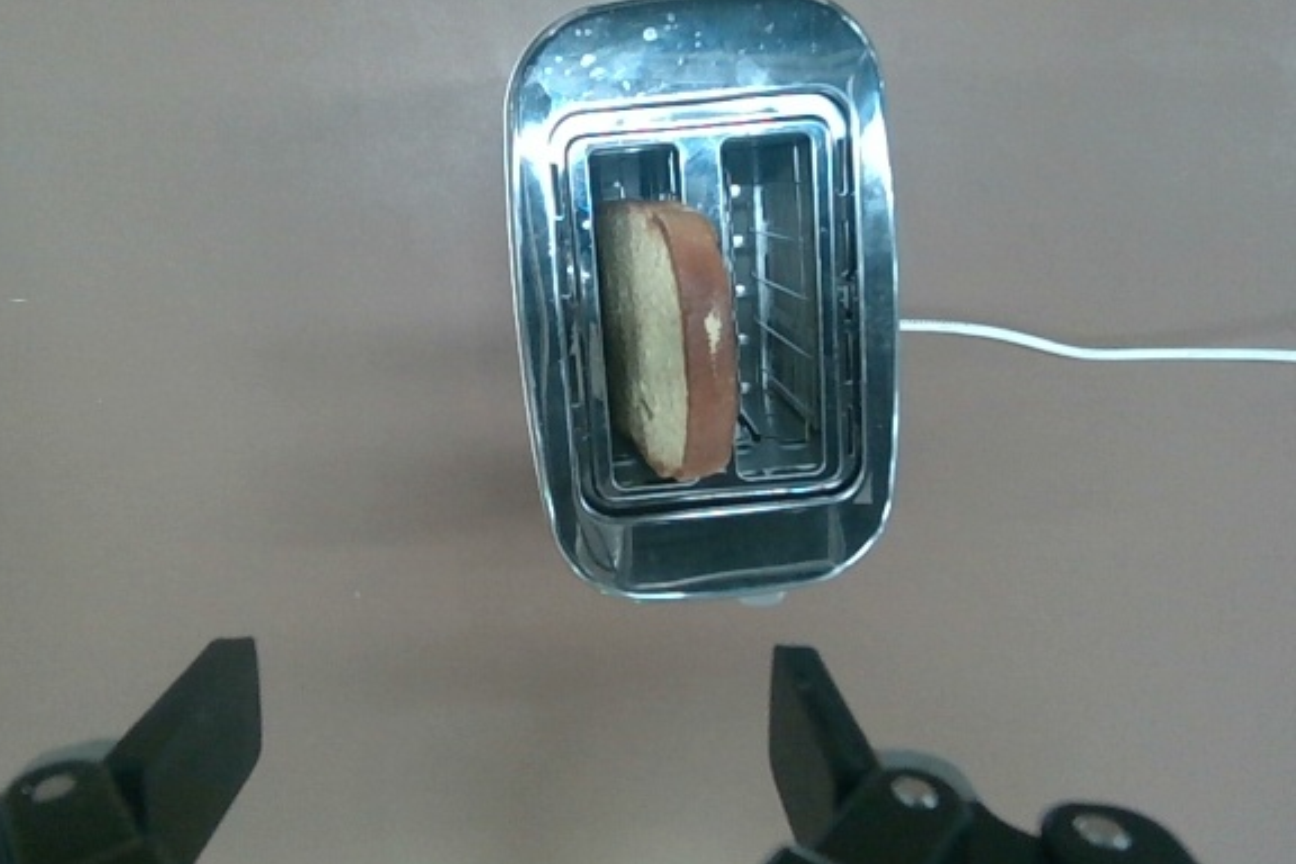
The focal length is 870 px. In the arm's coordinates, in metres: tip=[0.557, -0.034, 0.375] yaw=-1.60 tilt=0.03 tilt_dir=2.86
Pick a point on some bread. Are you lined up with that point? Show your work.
Bread: at (669, 322)
Where the gripper would land: (554, 422)
Gap right in the image ≈ 0.043 m
Gap up in the image ≈ 0.045 m
Image right, in the arm's axes = (cos(yaw), sin(yaw)) = (cos(-1.60), sin(-1.60)) = (-0.029, -1.000)
Image up, in the arm's axes = (-sin(yaw), cos(yaw)) = (1.000, -0.029)
Move = gap right × image right + gap up × image up = 0.043 × (-0.029, -1.000) + 0.045 × (1.000, -0.029) = (0.044, -0.044) m
New position = tip + move = (0.557, -0.034) + (0.044, -0.044) = (0.601, -0.078) m
Distance to move = √(0.044² + (-0.044)²) = 0.062 m
Lined up (within 0.02 m)? 0.062 ≥ 0.02, so no
